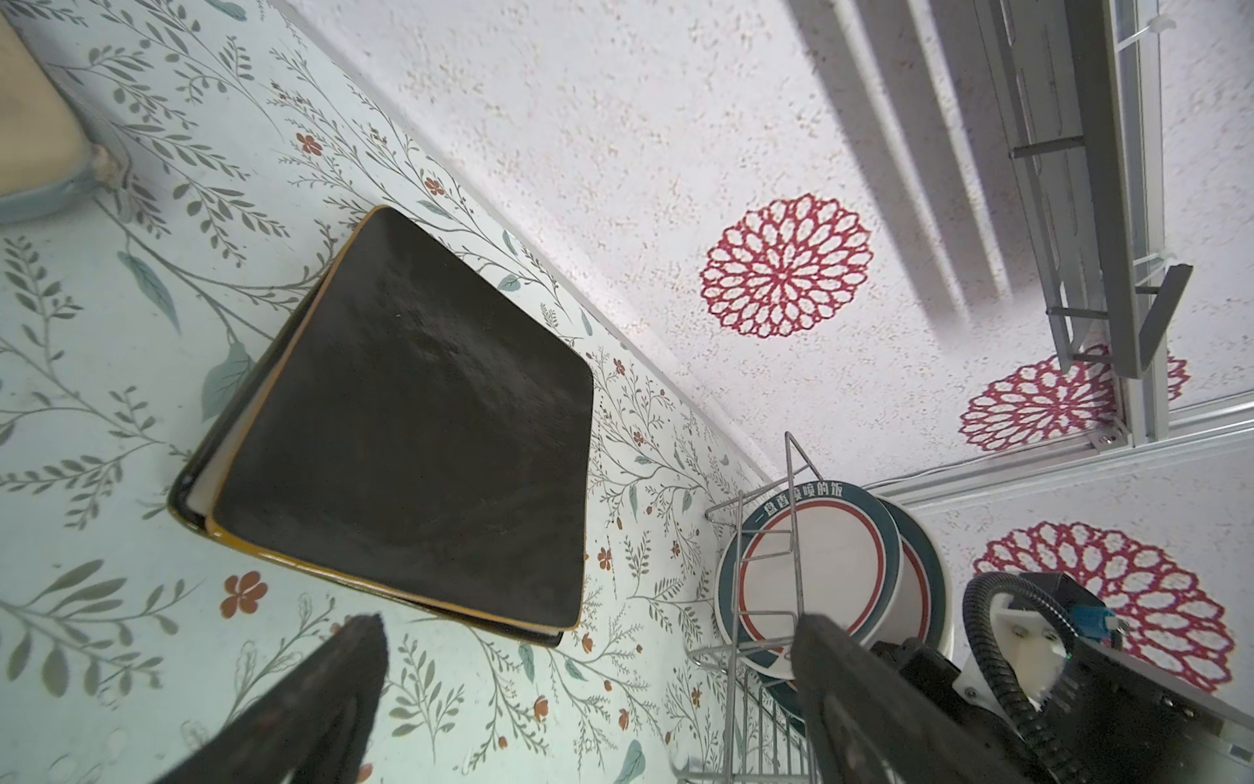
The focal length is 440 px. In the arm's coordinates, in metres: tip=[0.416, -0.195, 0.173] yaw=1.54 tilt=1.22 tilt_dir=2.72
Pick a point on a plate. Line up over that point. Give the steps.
Plate: at (851, 543)
Where the gripper would land: (303, 676)
Offset right in the picture ≈ 0.346 m
Offset up in the picture ≈ 0.092 m
Picture right, in the arm's axes = (cos(yaw), sin(yaw)) = (cos(1.54), sin(1.54)) = (0.031, 1.000)
Picture up, in the arm's axes = (-sin(yaw), cos(yaw)) = (-1.000, 0.031)
Move = offset right · picture right + offset up · picture up = 0.346 · (0.031, 1.000) + 0.092 · (-1.000, 0.031) = (-0.081, 0.349) m
Goal = tip + move = (0.416, -0.195) + (-0.081, 0.349) = (0.335, 0.154) m
Length of the move = √((-0.081)² + 0.349²) = 0.358 m
Lined up before the move (within 0.02 m)? 0.358 ≥ 0.02, so no
